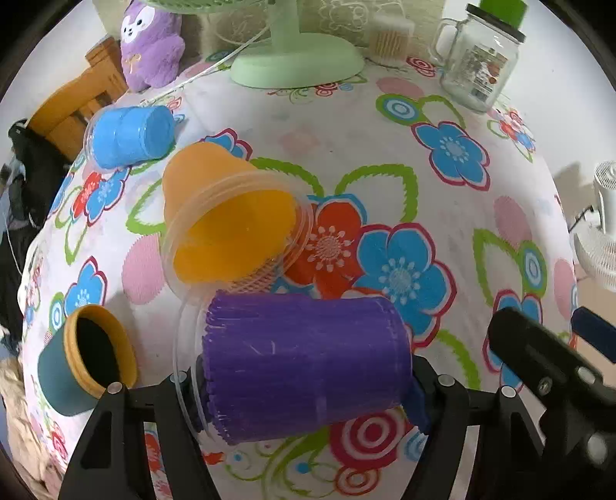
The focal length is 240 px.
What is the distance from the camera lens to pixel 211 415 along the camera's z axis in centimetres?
6.3

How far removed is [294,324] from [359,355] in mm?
23

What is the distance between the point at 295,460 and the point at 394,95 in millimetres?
329

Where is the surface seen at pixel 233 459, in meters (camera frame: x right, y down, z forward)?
(-0.050, 0.124, 0.109)

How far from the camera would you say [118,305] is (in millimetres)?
140

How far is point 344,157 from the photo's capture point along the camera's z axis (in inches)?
6.54

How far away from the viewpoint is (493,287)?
0.133 metres

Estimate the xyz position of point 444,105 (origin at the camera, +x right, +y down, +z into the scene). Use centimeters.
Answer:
(15.2, -18.4, 18.9)

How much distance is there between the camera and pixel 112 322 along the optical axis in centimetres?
12.3

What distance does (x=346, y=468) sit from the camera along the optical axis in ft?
0.348

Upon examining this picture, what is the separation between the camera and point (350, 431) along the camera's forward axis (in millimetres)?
114

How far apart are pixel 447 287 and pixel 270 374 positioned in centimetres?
12.5

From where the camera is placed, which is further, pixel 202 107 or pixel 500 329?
pixel 202 107

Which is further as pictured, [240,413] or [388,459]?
[388,459]

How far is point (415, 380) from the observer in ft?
0.254

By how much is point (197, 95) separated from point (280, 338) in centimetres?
30.3

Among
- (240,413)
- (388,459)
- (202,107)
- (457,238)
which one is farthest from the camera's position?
(202,107)

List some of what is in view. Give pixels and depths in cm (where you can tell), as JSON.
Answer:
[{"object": "orange cup", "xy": [227, 223]}, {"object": "purple cup", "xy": [304, 365], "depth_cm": 6.7}, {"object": "blue cup", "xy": [131, 137], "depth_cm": 14.0}, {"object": "purple plush toy", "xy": [152, 42]}, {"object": "wooden chair", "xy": [73, 108]}]
